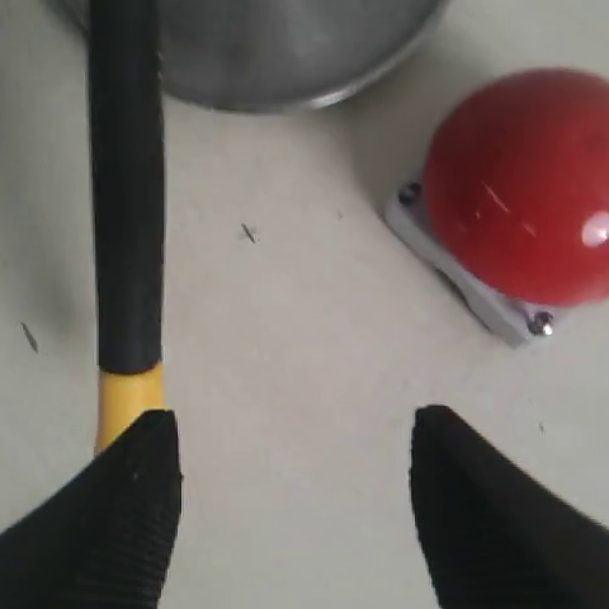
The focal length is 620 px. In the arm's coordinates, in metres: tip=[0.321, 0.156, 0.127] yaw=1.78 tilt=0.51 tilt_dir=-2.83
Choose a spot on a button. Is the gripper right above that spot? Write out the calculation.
Button: pixel (550, 188)
Where the gripper would land: (303, 412)
Gap right in the image: about 0.082 m
Gap up in the image: about 0.080 m
Image right, in the arm's axes = (cos(yaw), sin(yaw)) = (cos(1.78), sin(1.78)) = (-0.208, 0.978)
Image up, in the arm's axes = (-sin(yaw), cos(yaw)) = (-0.978, -0.208)
Move = gap right * image right + gap up * image up = 0.082 * (-0.208, 0.978) + 0.080 * (-0.978, -0.208) = (-0.095, 0.064) m
Goal = tip + move = (0.321, 0.156) + (-0.095, 0.064) = (0.226, 0.220) m
Distance to move = sqrt((-0.095)^2 + 0.064^2) = 0.115 m
Lined up (within 0.02 m)? 0.115 >= 0.02, so no
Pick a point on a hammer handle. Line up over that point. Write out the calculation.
Hammer handle: pixel (127, 189)
Where the gripper would land: (303, 412)
Gap right in the image: about -0.051 m
Gap up in the image: about 0.068 m
Image right, in the arm's axes = (cos(yaw), sin(yaw)) = (cos(1.78), sin(1.78)) = (-0.208, 0.978)
Image up, in the arm's axes = (-sin(yaw), cos(yaw)) = (-0.978, -0.208)
Move = gap right * image right + gap up * image up = -0.051 * (-0.208, 0.978) + 0.068 * (-0.978, -0.208) = (-0.056, -0.064) m
Goal = tip + move = (0.321, 0.156) + (-0.056, -0.064) = (0.265, 0.092) m
Distance to move = sqrt((-0.056)^2 + (-0.064)^2) = 0.085 m
Already lined up (within 0.02 m)? 0.085 >= 0.02, so no
